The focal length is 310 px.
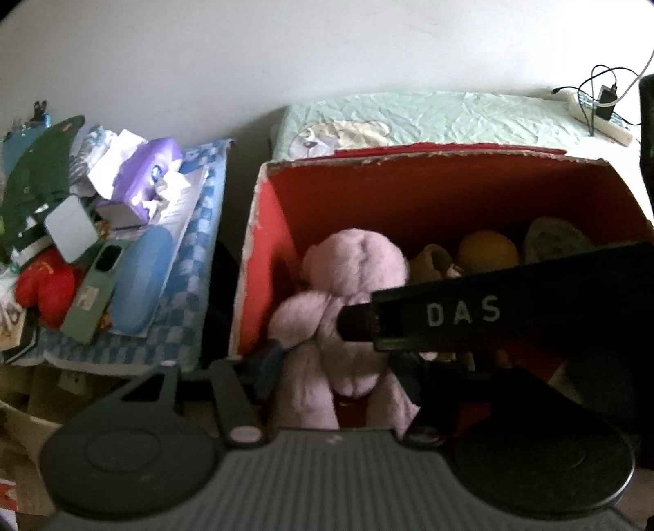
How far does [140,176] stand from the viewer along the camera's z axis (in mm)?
373

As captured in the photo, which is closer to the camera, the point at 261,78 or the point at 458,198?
the point at 458,198

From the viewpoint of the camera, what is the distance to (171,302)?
318 mm

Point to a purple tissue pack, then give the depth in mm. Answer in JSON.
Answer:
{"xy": [143, 171], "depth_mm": 378}

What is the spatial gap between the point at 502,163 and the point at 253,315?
7.65 inches

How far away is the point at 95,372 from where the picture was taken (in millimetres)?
281

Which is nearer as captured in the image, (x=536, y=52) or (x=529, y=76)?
(x=536, y=52)

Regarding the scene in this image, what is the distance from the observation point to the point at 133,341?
0.297 meters

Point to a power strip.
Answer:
(599, 122)

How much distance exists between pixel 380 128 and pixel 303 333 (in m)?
0.371

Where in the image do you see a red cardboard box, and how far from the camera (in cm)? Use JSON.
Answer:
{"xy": [408, 192], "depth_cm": 20.9}

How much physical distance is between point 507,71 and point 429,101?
20.0 cm

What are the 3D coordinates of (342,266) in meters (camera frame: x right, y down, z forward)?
(0.003, -0.002, 0.182)

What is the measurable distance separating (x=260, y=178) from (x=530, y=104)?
1.884ft

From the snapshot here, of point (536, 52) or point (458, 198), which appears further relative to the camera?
point (536, 52)

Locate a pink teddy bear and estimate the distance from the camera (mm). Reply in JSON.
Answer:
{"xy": [351, 286], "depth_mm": 177}

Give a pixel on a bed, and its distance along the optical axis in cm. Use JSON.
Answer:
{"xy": [429, 118], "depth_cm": 43.2}

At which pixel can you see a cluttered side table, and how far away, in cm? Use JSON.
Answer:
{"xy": [192, 244], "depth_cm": 36.1}

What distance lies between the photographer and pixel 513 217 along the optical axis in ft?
0.748

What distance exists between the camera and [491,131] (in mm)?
404

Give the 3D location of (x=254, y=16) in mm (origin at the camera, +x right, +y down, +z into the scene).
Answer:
(-139, -426, 363)

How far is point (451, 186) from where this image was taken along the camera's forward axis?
0.205 meters

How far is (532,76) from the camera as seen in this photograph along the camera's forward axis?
435 mm
